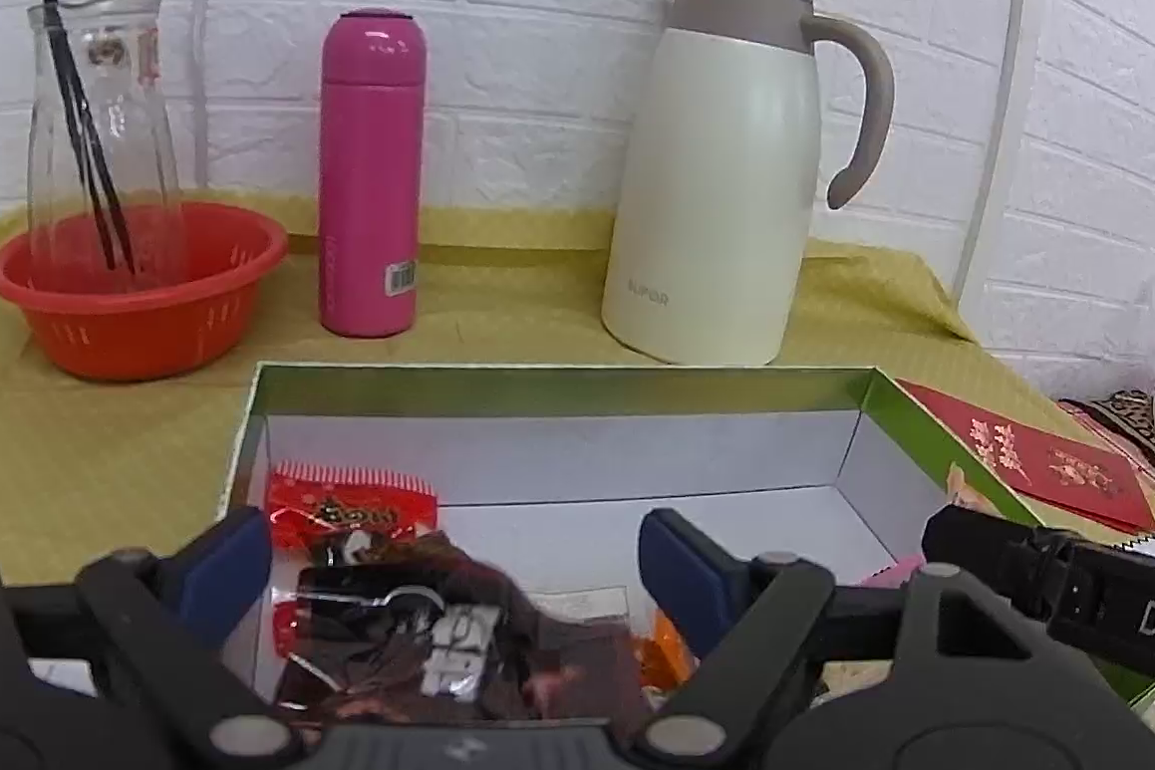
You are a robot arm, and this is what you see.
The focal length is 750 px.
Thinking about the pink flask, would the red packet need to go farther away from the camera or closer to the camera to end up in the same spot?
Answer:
farther
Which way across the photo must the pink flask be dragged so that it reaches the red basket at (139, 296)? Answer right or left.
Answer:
left
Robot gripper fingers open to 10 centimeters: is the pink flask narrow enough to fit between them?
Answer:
yep
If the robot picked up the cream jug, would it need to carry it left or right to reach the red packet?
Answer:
left
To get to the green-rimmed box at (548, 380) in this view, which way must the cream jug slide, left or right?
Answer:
left
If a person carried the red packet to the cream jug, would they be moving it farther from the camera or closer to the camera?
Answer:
farther
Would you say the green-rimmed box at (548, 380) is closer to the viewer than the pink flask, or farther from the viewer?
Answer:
closer
